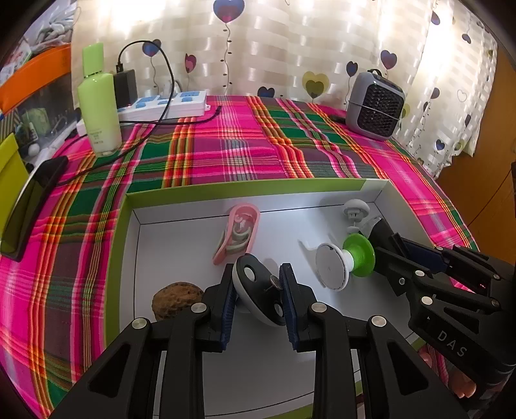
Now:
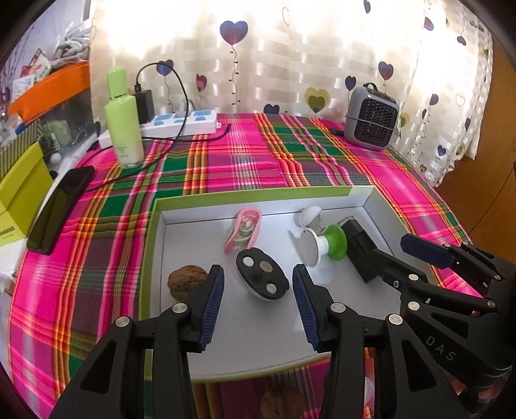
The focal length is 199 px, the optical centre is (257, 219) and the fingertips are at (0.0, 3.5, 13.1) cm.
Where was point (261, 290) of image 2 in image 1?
[266, 312]
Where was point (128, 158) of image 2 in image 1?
[103, 145]
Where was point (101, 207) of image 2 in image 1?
[71, 203]
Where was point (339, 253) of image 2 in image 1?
[365, 269]
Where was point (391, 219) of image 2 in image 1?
[406, 217]
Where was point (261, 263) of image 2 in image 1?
[271, 277]
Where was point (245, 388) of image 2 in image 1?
out of view
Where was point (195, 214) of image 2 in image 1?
[176, 211]
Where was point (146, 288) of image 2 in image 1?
[113, 310]
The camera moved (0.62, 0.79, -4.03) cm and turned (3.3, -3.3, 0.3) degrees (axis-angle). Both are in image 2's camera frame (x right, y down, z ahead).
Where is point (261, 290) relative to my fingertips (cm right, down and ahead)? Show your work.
Same point in image 1: (266, 312)
Lens distortion: too large to triangulate
Depth by eye ≈ 13.0 cm
Right of the camera ≈ 0.2 cm
Down from the camera ≈ 4.9 cm
Offset = (right, down, depth) - fingertips = (0.2, 4.9, 13.0) - (0.0, 3.5, 13.1) = (0.2, 1.4, -0.1) cm
Between the fingers? maybe
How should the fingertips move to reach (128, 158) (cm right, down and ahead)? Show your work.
Same point in image 1: (103, 145)
Lens distortion: too large to triangulate
Depth by eye ≈ 23.8 cm
Right of the camera ≈ -19.1 cm
Down from the camera ≈ -8.9 cm
Offset = (right, down, depth) - fingertips = (-19.1, -8.9, 23.8) - (0.0, 3.5, 13.1) = (-19.1, -12.4, 10.7) cm
Between the fingers? no
